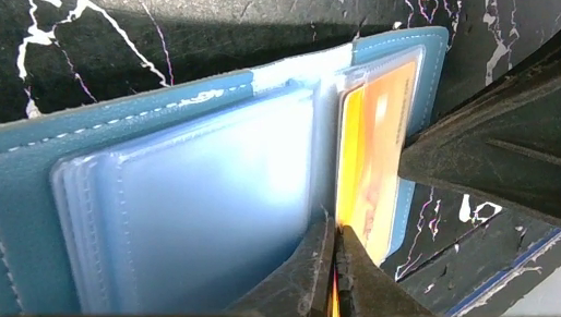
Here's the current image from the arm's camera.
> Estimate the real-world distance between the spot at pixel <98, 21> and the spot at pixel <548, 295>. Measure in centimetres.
42.9
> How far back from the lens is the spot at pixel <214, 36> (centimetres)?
13.1
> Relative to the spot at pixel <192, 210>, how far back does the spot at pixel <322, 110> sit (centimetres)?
2.4
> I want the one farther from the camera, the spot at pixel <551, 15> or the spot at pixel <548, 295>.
spot at pixel <548, 295>
